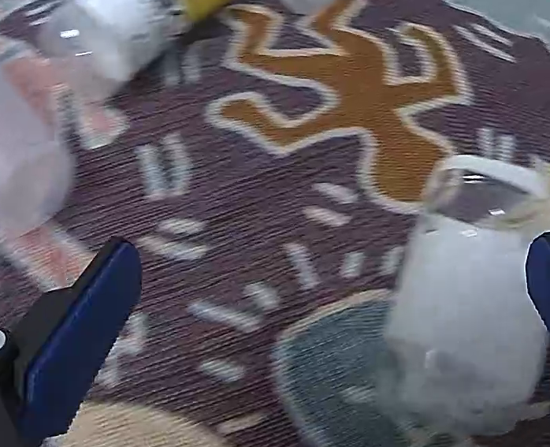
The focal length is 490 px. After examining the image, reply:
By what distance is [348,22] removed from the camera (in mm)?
315

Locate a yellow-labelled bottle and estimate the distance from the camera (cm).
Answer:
[147,1], 25.7 cm

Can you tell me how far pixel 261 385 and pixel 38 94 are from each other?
0.234 metres

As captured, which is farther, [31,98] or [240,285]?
[31,98]

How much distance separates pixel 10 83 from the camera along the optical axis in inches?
9.56

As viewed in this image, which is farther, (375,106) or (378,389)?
(375,106)

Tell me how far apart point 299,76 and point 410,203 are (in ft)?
0.358

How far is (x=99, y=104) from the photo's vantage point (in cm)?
29.0

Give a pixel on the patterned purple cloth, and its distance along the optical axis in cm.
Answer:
(301,151), 26.8 cm

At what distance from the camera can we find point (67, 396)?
0.085 metres

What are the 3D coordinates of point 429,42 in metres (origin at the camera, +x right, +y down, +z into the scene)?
(0.107, -0.122, 0.305)

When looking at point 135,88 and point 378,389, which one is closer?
point 378,389

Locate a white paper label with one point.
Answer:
(462, 313)

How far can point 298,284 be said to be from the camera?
0.235 meters

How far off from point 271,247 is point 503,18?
0.818ft

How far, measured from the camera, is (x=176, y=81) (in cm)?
29.6

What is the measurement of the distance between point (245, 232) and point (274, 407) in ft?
0.293

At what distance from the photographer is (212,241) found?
24.8cm

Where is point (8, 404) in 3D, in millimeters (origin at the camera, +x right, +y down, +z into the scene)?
(-44, 32, 68)

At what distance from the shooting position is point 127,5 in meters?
0.250
